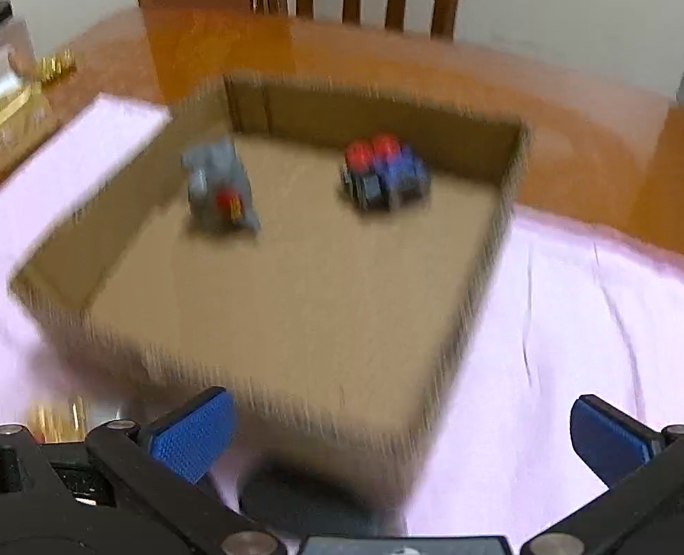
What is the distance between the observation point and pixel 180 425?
10.6 centimetres

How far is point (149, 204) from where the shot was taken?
0.367 meters

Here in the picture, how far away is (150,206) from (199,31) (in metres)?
0.384

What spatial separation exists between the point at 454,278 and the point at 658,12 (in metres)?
1.858

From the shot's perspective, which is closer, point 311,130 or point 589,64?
point 311,130

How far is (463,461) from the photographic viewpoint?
0.845ft

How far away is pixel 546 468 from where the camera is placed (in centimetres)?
24.7

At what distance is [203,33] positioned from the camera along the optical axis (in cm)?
62.5

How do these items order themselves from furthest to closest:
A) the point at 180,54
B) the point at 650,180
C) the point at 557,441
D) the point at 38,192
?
the point at 180,54, the point at 38,192, the point at 650,180, the point at 557,441

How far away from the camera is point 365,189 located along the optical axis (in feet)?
1.141

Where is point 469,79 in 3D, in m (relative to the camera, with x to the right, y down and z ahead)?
(0.128, -0.207, 0.502)

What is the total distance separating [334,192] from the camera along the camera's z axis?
37.9 cm

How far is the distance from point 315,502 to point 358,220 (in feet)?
0.630

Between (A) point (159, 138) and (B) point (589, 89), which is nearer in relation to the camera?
(A) point (159, 138)

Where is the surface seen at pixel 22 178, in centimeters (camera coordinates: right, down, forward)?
(-33.2, -9.9, 45.6)

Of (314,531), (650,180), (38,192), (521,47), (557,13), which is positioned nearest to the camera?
(314,531)

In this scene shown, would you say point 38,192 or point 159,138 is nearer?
point 159,138

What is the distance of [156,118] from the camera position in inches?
19.25

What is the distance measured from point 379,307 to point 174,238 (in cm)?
15.7

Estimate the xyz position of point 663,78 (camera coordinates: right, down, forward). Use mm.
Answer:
(1234, -792, 1645)

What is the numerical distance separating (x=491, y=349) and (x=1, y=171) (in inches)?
19.86

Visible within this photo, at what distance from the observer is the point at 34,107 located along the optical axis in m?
0.468

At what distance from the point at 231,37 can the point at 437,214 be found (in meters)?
0.417
